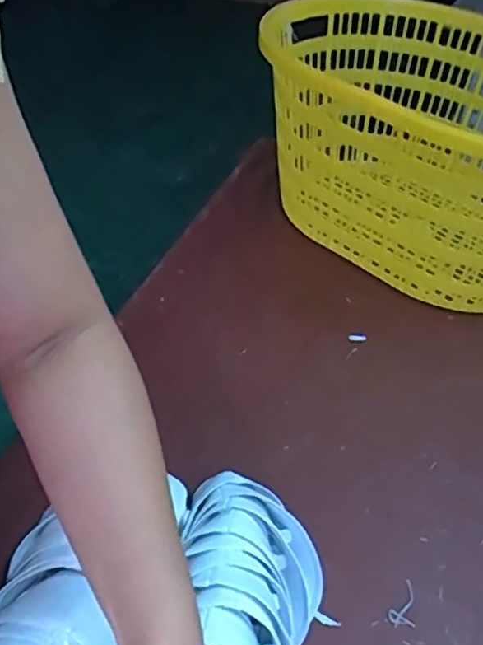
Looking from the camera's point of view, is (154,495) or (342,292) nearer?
(154,495)

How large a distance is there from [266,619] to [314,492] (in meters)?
0.224

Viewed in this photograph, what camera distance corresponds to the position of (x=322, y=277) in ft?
3.343

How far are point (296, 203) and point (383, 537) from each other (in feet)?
1.988

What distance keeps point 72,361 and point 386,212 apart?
63.2cm

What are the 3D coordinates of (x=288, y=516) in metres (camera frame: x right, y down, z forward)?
(0.045, 0.188, 0.589)

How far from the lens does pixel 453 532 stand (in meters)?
0.652

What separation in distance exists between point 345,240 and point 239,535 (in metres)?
0.601

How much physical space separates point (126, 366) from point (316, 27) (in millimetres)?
943

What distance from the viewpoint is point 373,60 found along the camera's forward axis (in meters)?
1.182

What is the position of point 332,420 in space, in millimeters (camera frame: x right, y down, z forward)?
(115, 123, 769)

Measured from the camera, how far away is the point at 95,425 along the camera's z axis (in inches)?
15.38

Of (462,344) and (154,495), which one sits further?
(462,344)

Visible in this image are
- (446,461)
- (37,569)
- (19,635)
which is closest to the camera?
(19,635)

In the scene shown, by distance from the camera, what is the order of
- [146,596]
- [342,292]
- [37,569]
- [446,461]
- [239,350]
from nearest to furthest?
[146,596], [37,569], [446,461], [239,350], [342,292]

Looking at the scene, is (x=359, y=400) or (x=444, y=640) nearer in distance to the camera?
(x=444, y=640)

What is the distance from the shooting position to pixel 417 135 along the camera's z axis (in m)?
0.774

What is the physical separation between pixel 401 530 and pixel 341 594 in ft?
0.346

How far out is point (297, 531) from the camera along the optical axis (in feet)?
1.897

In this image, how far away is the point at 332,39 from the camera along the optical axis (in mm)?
1158

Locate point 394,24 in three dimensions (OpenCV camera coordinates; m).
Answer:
(0.283, -0.542, 1.180)

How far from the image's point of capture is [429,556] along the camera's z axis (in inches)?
24.80

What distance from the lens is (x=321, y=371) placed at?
852 millimetres
